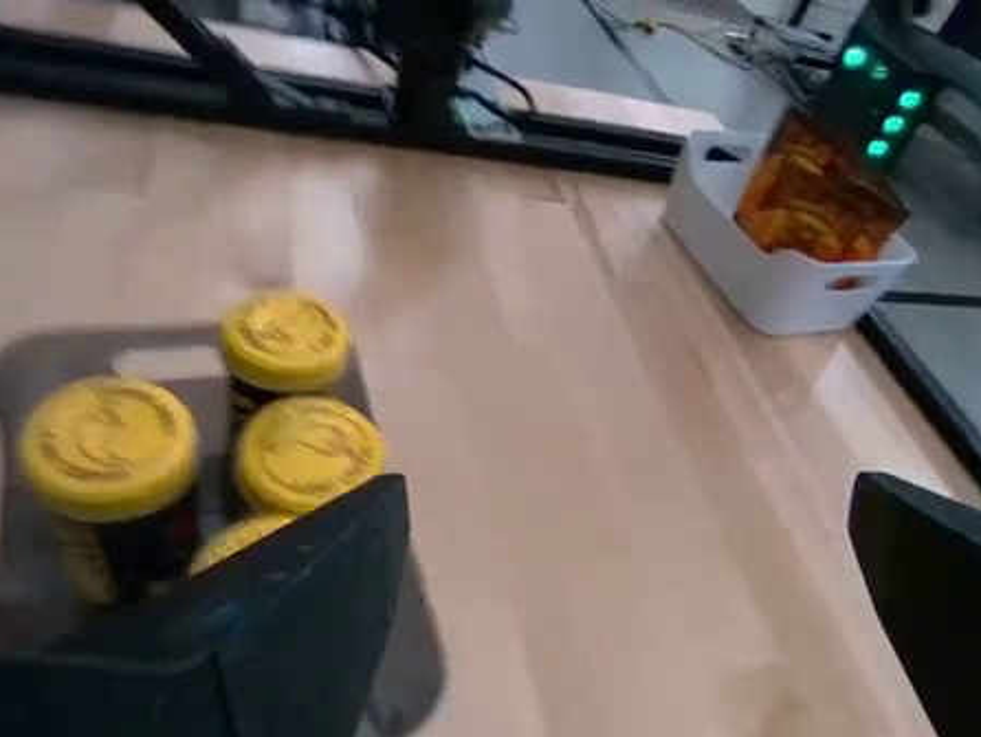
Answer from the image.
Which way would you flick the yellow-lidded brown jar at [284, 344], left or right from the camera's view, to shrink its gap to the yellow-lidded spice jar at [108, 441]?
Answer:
Left
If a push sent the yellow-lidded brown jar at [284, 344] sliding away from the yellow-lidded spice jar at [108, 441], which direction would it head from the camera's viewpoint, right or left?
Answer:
Right
